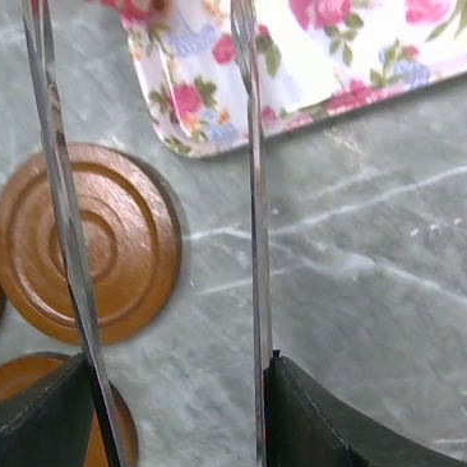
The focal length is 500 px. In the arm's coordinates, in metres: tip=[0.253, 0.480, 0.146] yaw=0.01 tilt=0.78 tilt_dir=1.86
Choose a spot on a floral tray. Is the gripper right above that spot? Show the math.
Floral tray: at (338, 56)
Spot straight below the gripper: (251, 309)
Error right in the image ≈ 0.040 m
Error up in the image ≈ 0.121 m
Image right, in the arm's axes = (cos(yaw), sin(yaw)) = (cos(0.01), sin(0.01)) = (1.000, 0.010)
Image up, in the arm's axes = (-sin(yaw), cos(yaw)) = (-0.010, 1.000)
Move = error right × image right + error up × image up = 0.040 × (1.000, 0.010) + 0.121 × (-0.010, 1.000) = (0.039, 0.121) m
Goal = tip + move = (0.253, 0.480) + (0.039, 0.121) = (0.292, 0.601) m
Distance to move = √(0.039² + 0.121²) = 0.127 m
Lined up (within 0.02 m)? 0.127 ≥ 0.02, so no
